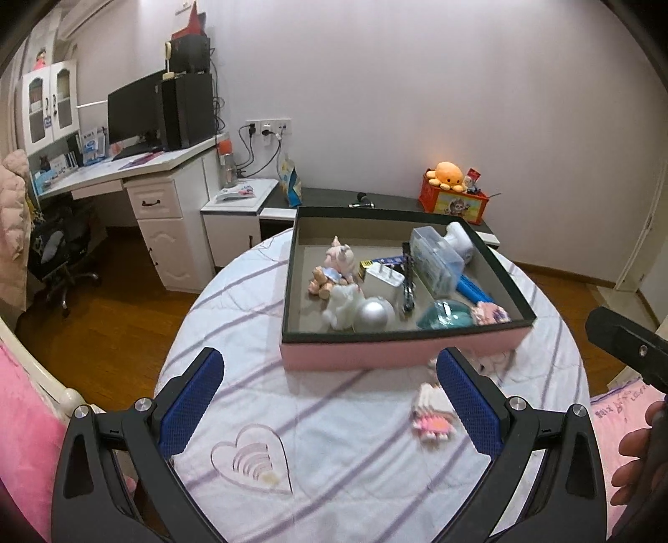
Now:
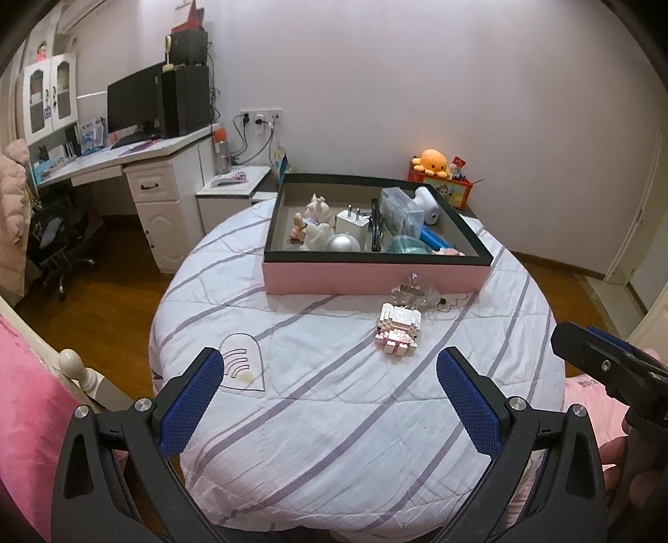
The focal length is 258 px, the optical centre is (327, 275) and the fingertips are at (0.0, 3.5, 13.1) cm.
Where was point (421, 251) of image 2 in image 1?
[464, 319]
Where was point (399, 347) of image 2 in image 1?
[439, 438]
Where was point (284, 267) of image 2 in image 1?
[307, 348]
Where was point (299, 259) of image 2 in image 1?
[324, 340]
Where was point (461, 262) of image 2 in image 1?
[504, 328]
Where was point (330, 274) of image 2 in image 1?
[361, 354]
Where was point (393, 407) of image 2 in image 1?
[428, 499]
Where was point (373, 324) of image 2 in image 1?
[408, 407]
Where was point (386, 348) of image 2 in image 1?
[423, 438]
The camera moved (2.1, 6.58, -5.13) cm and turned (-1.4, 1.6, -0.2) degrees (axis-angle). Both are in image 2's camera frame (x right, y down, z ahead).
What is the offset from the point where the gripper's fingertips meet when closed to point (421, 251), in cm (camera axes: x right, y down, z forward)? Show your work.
Same point in image 1: (464, 319)
Lens distortion: too large to triangulate
Depth by eye ≈ 28.8 cm
Right of the camera ≈ 11.0 cm
Down from the camera ≈ -2.8 cm
From the fingertips = (right, down, depth) − fingertips = (11.0, -2.8, 28.8) − (0.0, 3.5, 13.1) = (11.0, -6.3, 15.7) cm
Would the fingertips close on that exact spot? no
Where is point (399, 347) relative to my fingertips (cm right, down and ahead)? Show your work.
Same point in image 1: (439, 438)
Lens distortion: too large to triangulate
Depth by eye ≈ 22.7 cm
Right of the camera ≈ 6.7 cm
Down from the camera ≈ 6.8 cm
From the fingertips = (right, down, depth) − fingertips = (6.7, 6.8, 22.7) − (0.0, 3.5, 13.1) = (6.7, 3.3, 9.6) cm
Would the fingertips close on that exact spot? no
